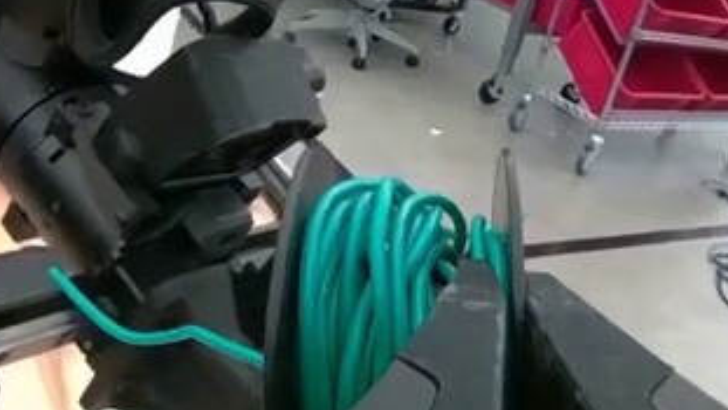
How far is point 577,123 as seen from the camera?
139.73 inches

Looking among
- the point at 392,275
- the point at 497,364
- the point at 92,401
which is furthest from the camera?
the point at 92,401

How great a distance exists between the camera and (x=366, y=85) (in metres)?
3.370

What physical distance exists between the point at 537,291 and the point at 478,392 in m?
0.029

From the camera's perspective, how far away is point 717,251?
261.3 centimetres

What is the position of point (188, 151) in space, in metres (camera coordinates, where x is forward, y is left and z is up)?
(0.222, 0.050, 0.016)

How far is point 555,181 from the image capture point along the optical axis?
113.64 inches

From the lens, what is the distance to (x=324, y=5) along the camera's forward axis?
13.534 ft

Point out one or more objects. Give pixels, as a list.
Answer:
- black spool (286, 308)

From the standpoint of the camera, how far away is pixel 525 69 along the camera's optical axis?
11.981 feet

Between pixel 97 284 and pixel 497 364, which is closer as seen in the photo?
pixel 497 364

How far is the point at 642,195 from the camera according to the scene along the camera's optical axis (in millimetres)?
2936

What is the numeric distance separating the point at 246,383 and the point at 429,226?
0.135m

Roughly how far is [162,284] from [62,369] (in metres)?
0.225

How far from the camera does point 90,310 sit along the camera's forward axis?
22.1 cm

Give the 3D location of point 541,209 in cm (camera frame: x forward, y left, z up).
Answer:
(261.9, -62.8, -1.6)

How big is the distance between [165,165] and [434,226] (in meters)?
0.131

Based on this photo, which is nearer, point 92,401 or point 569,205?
point 92,401
